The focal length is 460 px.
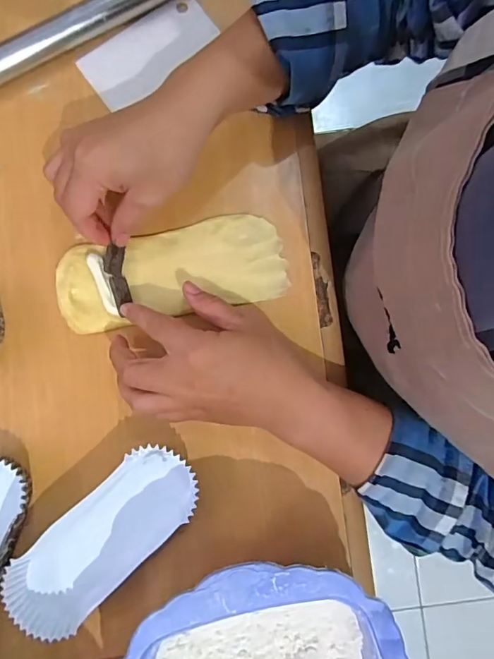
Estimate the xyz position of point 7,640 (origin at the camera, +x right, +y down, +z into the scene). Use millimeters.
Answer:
(-176, 228, 341)

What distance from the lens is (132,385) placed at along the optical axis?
1.011 feet

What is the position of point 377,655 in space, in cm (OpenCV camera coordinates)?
(8.0, 19.9, 28.4)

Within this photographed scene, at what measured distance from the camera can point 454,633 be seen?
1233mm

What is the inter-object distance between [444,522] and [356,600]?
0.083m

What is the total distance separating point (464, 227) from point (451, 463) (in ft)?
0.613

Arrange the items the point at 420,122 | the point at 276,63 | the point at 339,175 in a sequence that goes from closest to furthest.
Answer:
the point at 420,122 → the point at 276,63 → the point at 339,175

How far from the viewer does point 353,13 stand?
31.1 centimetres

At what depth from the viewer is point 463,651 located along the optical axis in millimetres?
1191

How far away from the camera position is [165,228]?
36.4 cm

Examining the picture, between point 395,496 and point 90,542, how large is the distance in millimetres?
221

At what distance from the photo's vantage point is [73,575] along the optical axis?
33.7cm

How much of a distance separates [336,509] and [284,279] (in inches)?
7.02

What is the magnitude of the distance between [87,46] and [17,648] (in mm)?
461

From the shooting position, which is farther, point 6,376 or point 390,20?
point 6,376

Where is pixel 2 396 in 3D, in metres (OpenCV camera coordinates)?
(-0.185, 0.051, 0.352)

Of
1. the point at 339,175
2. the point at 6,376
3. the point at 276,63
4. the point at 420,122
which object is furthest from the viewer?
the point at 339,175

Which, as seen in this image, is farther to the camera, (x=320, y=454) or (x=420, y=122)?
(x=320, y=454)

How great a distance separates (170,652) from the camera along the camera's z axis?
300 millimetres

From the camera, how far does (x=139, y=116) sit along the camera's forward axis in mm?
293

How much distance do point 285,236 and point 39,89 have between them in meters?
0.229

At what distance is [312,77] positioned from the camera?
1.060 feet

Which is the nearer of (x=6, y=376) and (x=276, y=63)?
(x=276, y=63)
